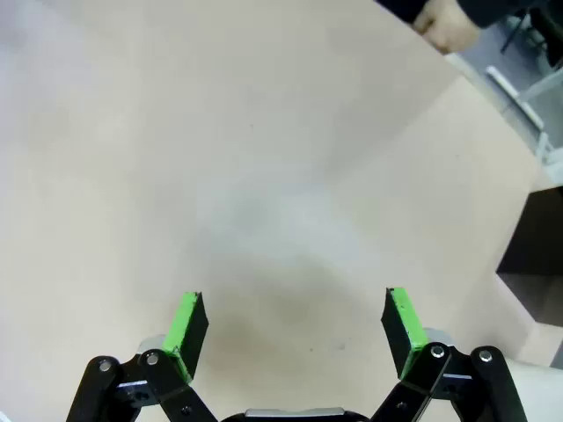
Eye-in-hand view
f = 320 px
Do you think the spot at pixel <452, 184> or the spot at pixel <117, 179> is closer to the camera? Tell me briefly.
The spot at pixel <117, 179>, I think.
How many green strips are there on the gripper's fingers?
There are two green strips.
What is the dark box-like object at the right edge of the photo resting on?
The pale tabletop
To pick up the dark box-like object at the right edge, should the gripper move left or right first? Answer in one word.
Right
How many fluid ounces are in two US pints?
32 fluid ounces
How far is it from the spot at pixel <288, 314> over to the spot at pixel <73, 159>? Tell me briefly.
0.225 m or so.
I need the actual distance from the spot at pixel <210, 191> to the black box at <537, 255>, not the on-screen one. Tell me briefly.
About 0.306 m, straight-line.
